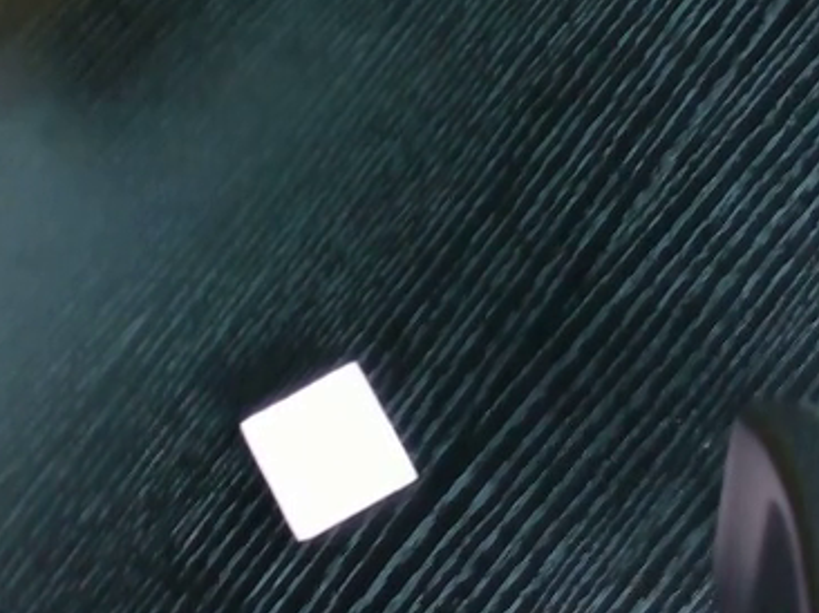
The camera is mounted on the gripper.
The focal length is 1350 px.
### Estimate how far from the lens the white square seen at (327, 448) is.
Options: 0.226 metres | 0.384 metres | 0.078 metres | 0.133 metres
0.384 metres

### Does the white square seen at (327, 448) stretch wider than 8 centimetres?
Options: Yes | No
No

